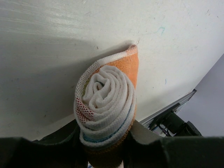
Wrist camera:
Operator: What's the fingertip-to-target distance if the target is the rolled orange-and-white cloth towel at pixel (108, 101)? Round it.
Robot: 6 cm
